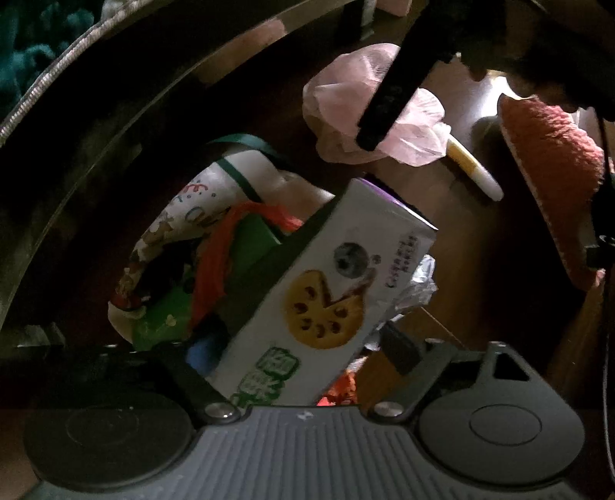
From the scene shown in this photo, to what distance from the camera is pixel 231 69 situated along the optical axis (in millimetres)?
210

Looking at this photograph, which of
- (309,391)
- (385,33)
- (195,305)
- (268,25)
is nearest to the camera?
(309,391)

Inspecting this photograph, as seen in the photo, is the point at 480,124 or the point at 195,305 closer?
the point at 195,305

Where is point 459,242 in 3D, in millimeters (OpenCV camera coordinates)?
(149, -13, 250)

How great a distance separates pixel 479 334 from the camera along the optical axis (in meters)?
0.234

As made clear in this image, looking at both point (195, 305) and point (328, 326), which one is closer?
point (328, 326)

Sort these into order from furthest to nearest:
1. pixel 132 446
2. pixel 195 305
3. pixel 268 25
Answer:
pixel 268 25, pixel 195 305, pixel 132 446

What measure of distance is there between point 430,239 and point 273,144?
191mm

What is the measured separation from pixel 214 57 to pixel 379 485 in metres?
0.262

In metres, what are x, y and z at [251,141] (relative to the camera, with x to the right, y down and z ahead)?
(-0.036, -0.078, 0.185)

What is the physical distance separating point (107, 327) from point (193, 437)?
25.8cm

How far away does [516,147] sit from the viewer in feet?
0.824

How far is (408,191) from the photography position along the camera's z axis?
10.20 inches

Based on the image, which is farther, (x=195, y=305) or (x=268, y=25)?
(x=268, y=25)

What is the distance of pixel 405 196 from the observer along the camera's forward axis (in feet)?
0.847

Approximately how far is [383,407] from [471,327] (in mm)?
226

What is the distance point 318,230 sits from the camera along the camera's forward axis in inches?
5.42

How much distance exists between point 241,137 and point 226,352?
0.139m

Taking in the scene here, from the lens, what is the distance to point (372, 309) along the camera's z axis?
0.425ft

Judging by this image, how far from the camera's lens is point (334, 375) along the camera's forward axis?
126 mm

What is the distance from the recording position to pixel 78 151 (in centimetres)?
15.2

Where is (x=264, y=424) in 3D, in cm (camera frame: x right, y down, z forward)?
(-0.9, 3.7, 5.6)

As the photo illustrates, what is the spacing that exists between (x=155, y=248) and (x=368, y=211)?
13.5 cm
